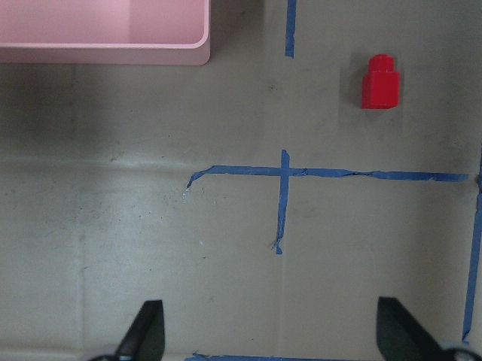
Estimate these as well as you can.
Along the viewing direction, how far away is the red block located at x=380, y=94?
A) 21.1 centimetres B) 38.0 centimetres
B)
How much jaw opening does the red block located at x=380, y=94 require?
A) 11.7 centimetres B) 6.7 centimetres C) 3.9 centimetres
C)
